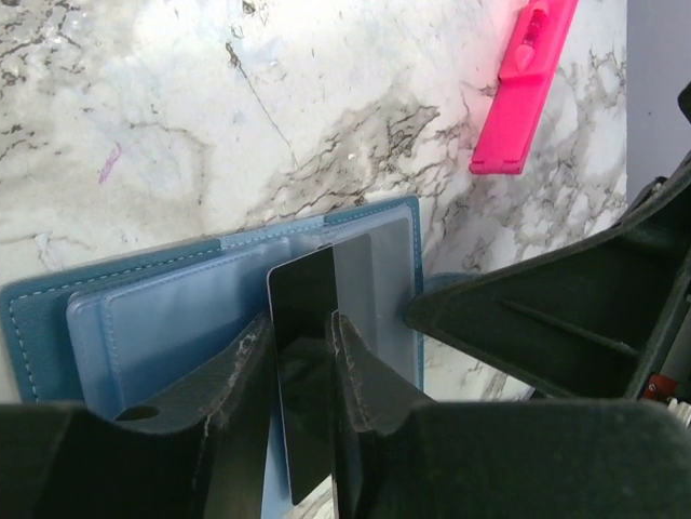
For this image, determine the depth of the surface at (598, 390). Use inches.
Around 6.4 in.

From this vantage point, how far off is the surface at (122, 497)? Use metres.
Around 0.046 m.

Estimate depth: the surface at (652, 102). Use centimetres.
Around 44.6 cm.

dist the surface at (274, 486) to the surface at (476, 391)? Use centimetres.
Around 15.9 cm.

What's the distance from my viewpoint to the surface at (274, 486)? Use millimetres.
Around 158 mm.

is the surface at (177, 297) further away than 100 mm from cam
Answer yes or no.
Yes.

